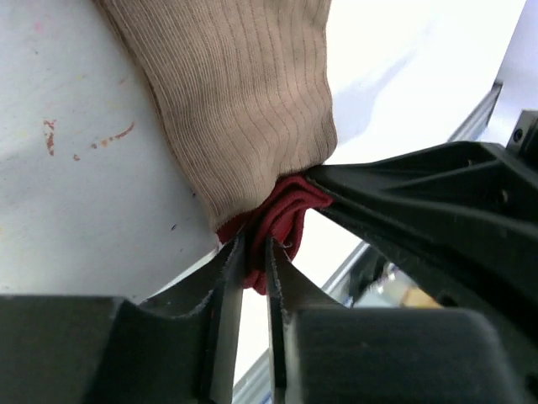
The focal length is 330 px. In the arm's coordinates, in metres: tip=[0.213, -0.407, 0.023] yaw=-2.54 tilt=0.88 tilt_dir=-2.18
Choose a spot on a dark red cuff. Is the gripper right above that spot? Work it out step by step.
Dark red cuff: at (279, 218)
Going straight down, the gripper lands at: (254, 243)
Gap right in the image: about 0.011 m
Gap up in the image: about 0.009 m
Image right, in the arm's axes = (cos(yaw), sin(yaw)) = (cos(-2.54), sin(-2.54)) = (-0.824, -0.566)
Image up, in the arm's axes = (-sin(yaw), cos(yaw)) = (0.566, -0.824)
Move = gap right * image right + gap up * image up = 0.011 * (-0.824, -0.566) + 0.009 * (0.566, -0.824) = (-0.004, -0.014) m
New position = tip + move = (0.213, -0.407) + (-0.004, -0.014) = (0.209, -0.421) m
Length of the move = sqrt((-0.004)^2 + (-0.014)^2) = 0.015 m
Lined up (within 0.02 m)? 0.015 < 0.02, so yes
